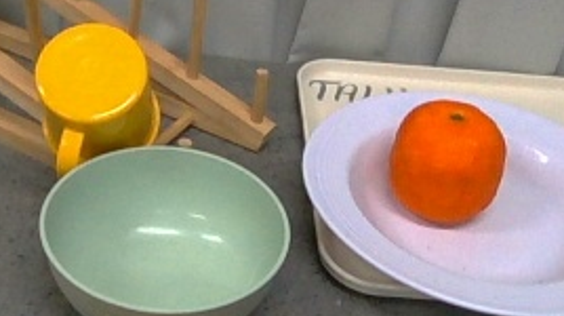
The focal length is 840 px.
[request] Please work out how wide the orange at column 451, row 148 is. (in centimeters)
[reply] 6.8 cm
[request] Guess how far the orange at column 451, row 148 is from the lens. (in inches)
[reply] 20.7 in
